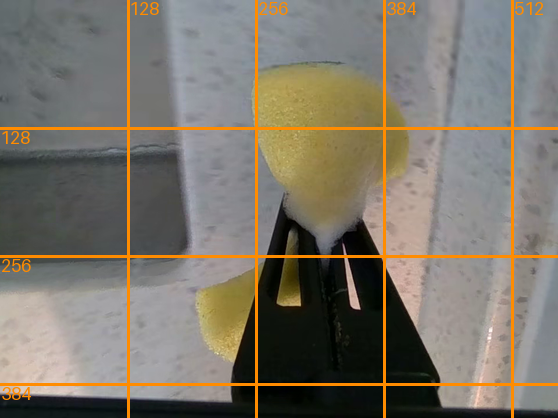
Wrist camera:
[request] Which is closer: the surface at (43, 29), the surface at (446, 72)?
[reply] The surface at (446, 72)
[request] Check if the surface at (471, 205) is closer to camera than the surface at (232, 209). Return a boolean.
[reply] True
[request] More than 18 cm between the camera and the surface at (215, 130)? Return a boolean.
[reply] False
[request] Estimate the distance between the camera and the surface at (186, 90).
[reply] Around 13.1 cm
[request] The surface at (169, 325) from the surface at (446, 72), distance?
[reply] Around 14.8 cm
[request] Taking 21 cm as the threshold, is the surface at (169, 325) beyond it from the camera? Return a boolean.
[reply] False
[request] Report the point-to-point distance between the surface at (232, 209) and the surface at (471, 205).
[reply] Around 8.6 cm
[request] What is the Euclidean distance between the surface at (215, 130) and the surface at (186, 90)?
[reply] Around 1.7 cm
